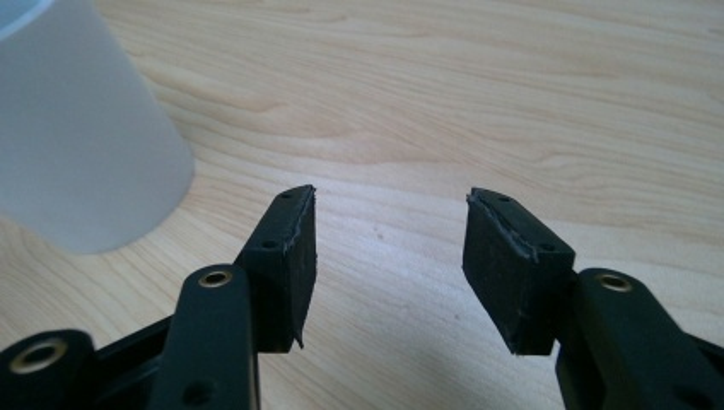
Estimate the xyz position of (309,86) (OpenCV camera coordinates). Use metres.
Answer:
(-0.032, -0.074, 0.232)

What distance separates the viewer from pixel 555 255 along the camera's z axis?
0.07m

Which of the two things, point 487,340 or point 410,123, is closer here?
point 487,340

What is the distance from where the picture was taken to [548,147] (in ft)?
0.60

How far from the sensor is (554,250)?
0.240 ft

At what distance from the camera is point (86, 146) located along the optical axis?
0.14 m

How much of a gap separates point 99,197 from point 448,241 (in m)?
0.15

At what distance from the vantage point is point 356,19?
27.0 cm

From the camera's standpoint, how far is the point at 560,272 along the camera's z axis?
0.07m

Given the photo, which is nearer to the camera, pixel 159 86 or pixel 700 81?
pixel 700 81

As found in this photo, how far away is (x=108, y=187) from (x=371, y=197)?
11.3 centimetres

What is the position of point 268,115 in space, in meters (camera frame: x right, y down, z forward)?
(-0.055, -0.053, 0.220)

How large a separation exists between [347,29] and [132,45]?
0.552 ft

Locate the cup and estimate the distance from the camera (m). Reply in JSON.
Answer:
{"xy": [81, 139], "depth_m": 0.137}

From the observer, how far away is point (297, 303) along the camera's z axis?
82 millimetres

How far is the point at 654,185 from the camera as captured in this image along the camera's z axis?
0.542ft

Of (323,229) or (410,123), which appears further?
(410,123)

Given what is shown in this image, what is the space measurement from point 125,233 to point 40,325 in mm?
49
